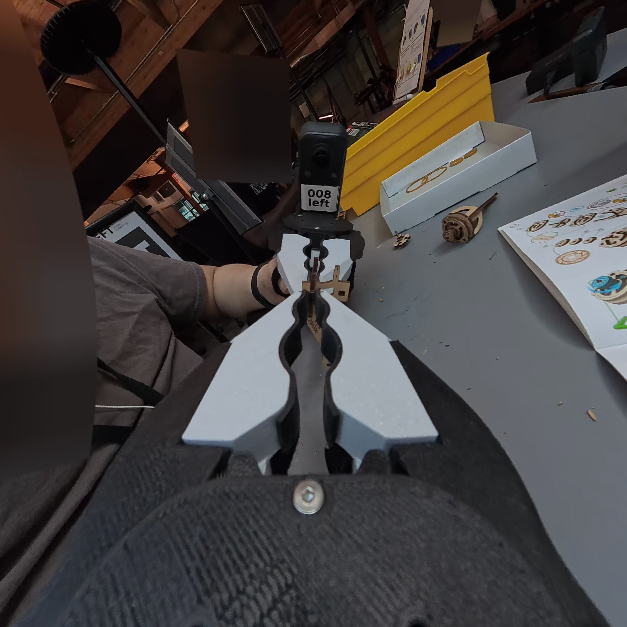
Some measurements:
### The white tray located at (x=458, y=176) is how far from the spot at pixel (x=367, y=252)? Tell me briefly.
About 13.8 cm.

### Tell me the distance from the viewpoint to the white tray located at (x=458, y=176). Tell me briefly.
30.9 cm or so.

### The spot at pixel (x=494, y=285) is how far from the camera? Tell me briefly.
Depth: 20.0 cm.

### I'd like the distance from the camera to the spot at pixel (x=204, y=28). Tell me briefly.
The depth is 383.5 cm.

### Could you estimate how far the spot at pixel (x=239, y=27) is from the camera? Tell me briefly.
Estimated at 392.0 cm.

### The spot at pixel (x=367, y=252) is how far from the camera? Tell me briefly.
38.3 cm, roughly.

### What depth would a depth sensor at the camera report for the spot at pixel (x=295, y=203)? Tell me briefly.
I'd say 90.2 cm.

